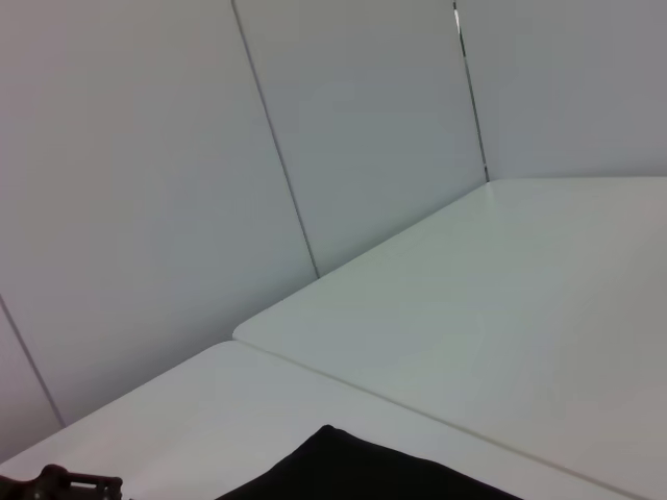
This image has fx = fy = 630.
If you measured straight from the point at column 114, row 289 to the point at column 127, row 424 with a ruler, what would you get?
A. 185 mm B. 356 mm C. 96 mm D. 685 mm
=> A
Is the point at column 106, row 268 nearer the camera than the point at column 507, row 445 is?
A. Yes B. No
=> B
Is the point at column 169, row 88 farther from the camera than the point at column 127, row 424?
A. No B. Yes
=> B
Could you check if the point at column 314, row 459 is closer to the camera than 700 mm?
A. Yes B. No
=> A
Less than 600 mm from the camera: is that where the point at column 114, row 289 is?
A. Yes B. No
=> B
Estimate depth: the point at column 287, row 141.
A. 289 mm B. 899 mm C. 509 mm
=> B
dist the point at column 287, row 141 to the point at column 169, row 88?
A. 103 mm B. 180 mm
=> B
